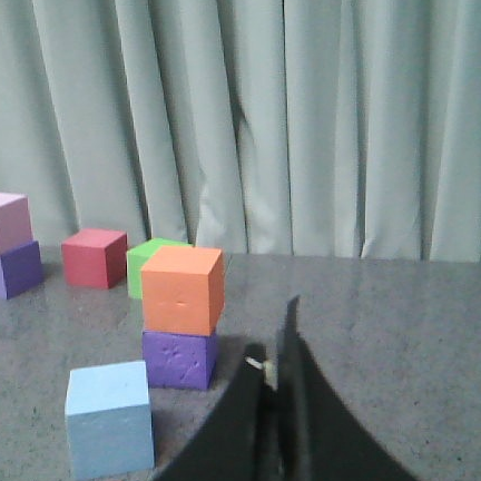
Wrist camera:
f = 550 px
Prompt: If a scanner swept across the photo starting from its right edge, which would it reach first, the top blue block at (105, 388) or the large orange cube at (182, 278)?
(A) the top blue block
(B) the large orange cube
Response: B

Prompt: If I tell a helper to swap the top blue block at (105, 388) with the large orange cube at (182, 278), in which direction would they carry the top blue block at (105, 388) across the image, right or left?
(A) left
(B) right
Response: B

